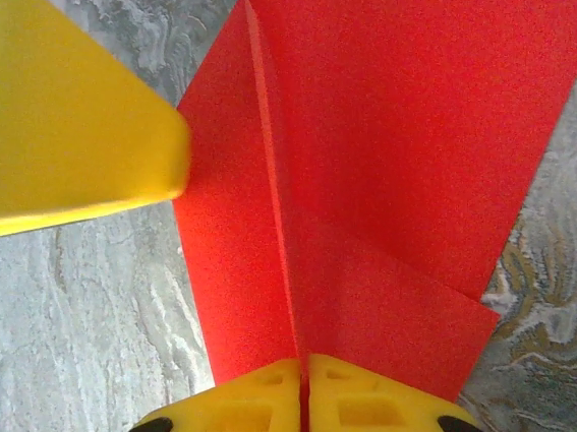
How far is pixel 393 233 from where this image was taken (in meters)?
0.098

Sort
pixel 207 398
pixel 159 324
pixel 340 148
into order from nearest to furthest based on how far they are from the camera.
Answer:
1. pixel 207 398
2. pixel 340 148
3. pixel 159 324

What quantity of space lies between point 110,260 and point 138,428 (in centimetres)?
11.4

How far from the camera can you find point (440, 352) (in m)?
0.089

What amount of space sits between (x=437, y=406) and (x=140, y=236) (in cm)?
12.4

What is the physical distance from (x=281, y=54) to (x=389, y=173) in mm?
51

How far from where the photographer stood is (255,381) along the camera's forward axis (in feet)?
0.252

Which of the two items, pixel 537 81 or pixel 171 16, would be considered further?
pixel 171 16

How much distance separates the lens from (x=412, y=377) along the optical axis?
0.091 meters

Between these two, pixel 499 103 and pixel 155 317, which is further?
pixel 155 317

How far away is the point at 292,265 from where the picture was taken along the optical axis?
4.25 inches

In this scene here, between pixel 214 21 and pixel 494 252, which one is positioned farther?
pixel 214 21

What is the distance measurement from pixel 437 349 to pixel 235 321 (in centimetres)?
5.9

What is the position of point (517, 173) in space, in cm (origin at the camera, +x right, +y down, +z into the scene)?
(5.1, -1.0, 8.6)

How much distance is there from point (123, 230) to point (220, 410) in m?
0.110

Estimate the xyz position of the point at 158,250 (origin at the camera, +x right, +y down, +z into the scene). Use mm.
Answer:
(-48, 13, 148)

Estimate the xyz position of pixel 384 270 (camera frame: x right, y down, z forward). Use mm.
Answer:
(24, 14, 98)

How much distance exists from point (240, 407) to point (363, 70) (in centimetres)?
8.6

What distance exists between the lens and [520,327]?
0.271 feet

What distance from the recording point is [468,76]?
9.3 centimetres

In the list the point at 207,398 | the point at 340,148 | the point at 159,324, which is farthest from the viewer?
the point at 159,324

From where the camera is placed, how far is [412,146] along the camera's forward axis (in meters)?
0.098

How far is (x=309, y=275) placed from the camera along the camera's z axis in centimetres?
10.7
